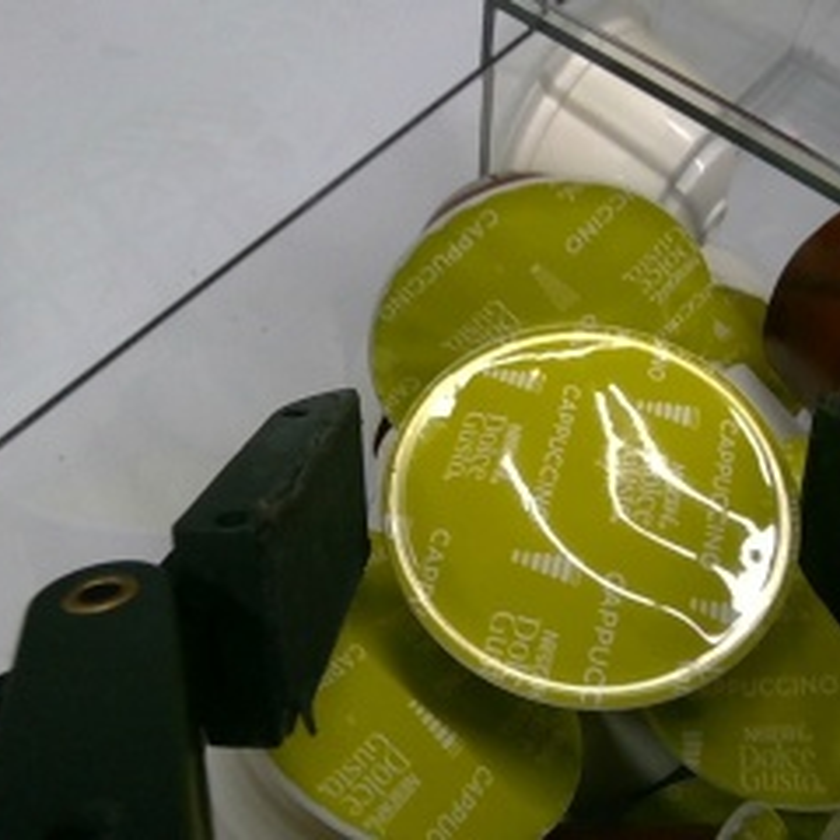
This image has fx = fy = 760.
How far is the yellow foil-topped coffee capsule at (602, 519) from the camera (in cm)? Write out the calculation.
Physical size ≈ 4.6 cm
Opposite edges: (386, 519), (792, 519)
Apparent size = 792 - 386 = 406 px
Depth = focal length · physical size / apparent size = 760 · 4.6 / 406 = 8.6 cm
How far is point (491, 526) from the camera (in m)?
0.085
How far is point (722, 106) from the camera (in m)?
0.108
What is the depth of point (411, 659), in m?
0.096
